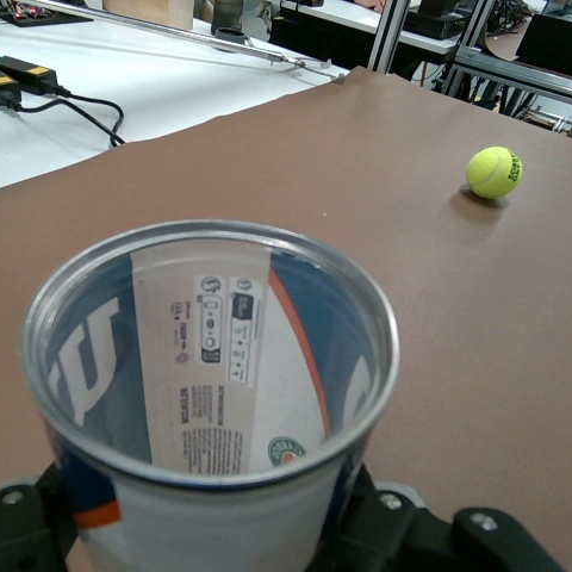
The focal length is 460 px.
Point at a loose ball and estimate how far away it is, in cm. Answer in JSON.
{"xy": [495, 172], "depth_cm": 60.0}
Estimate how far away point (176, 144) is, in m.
0.636
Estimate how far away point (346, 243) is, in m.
0.507
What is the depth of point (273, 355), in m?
0.157
